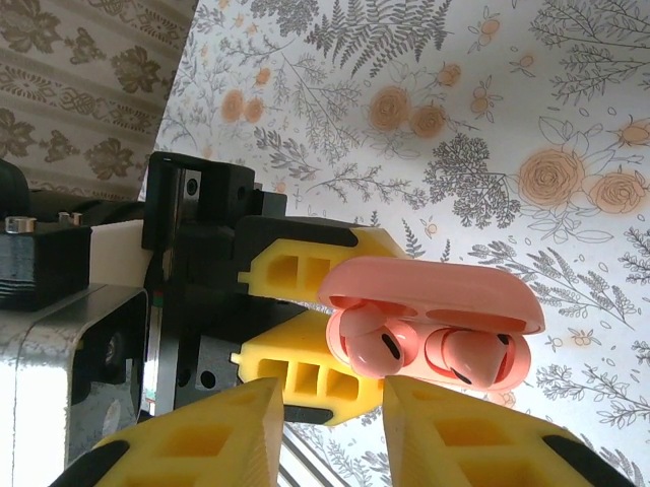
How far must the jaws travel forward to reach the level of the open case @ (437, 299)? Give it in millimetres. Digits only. 13
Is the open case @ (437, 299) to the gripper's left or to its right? right
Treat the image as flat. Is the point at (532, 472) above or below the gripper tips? below
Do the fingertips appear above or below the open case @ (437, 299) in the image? below
